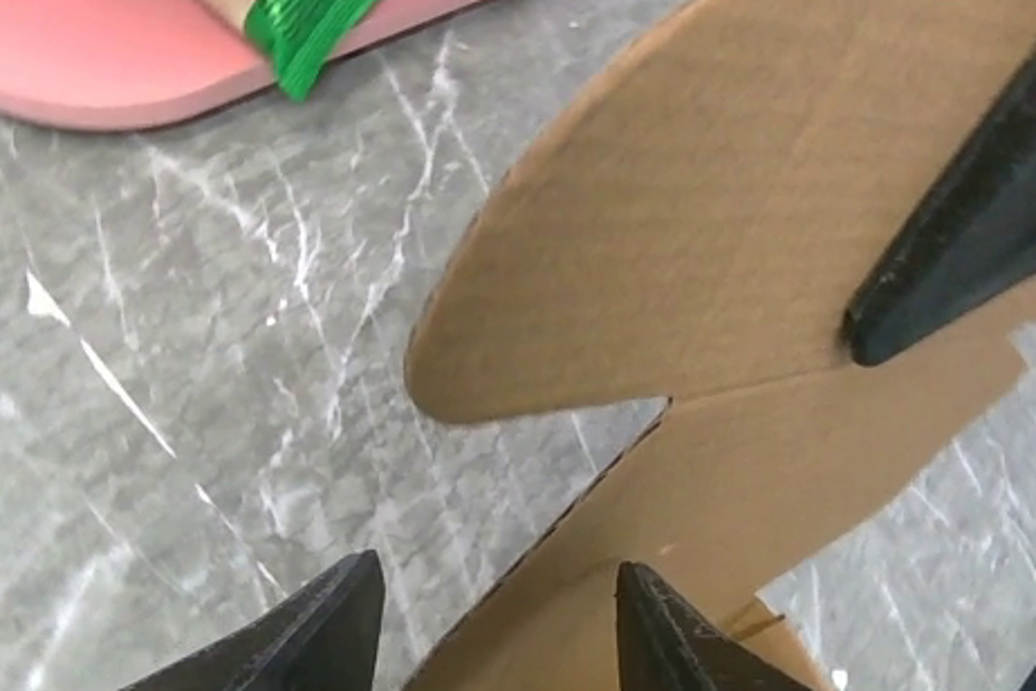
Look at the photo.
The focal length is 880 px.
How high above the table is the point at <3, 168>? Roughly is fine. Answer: 0cm
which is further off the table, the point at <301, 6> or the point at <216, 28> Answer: the point at <301, 6>
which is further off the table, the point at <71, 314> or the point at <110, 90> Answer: the point at <110, 90>
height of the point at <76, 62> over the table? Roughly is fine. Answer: 3cm
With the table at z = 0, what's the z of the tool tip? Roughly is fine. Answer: 21cm
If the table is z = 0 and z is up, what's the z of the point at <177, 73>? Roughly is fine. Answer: 3cm
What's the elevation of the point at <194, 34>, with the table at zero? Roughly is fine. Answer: 3cm
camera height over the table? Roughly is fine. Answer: 35cm
